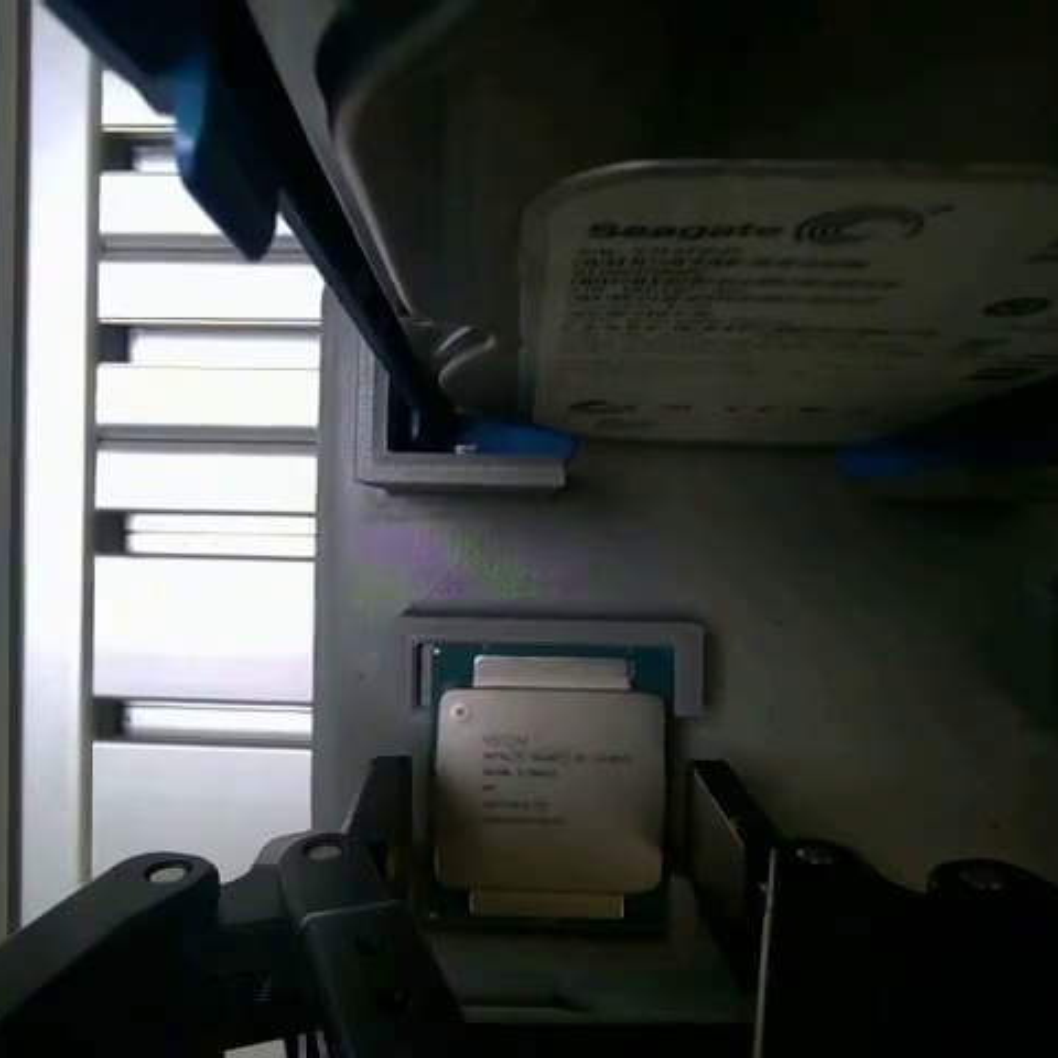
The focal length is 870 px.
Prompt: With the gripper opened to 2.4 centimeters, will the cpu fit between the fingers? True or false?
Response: False

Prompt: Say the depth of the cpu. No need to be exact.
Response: About 15 centimeters

